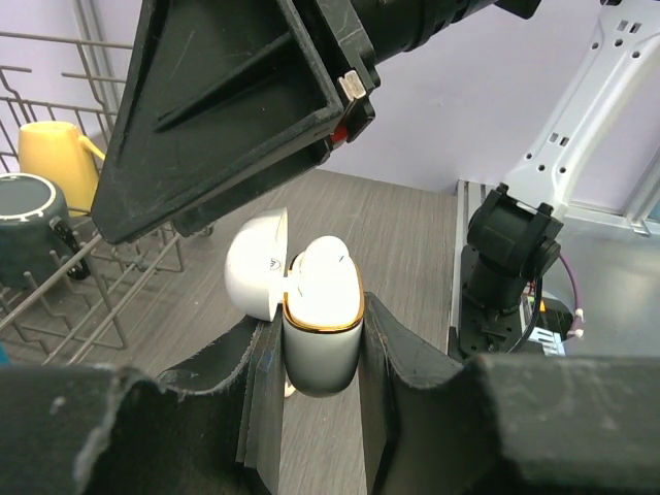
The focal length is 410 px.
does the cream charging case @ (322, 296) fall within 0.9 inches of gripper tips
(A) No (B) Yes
(A)
